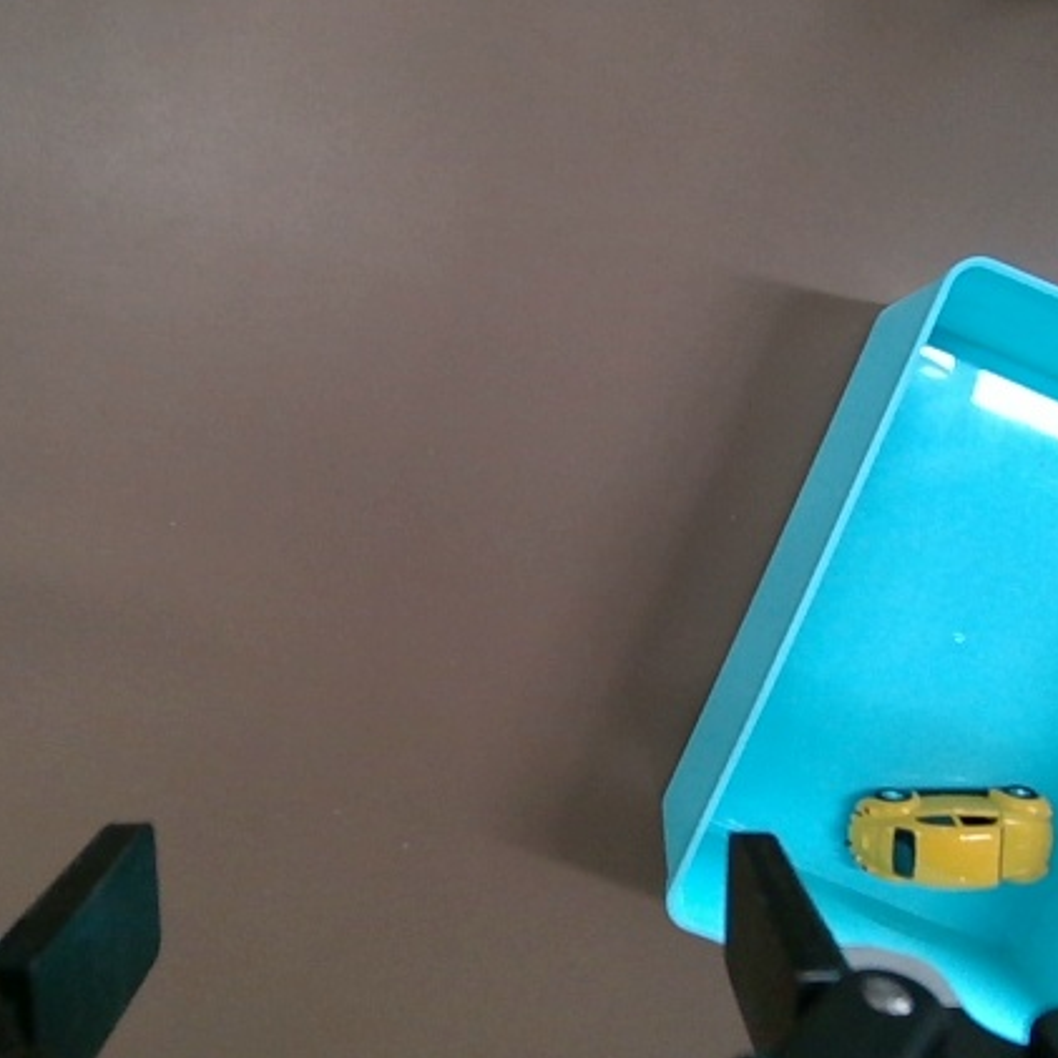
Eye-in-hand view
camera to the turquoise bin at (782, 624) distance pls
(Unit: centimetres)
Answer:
43.7 centimetres
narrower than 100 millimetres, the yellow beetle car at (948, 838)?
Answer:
Yes
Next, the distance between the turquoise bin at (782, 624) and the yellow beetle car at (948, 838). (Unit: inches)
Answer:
6.7 inches
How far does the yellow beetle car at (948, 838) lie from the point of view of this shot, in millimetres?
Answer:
499 millimetres
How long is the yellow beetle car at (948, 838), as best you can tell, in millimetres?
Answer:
104 millimetres
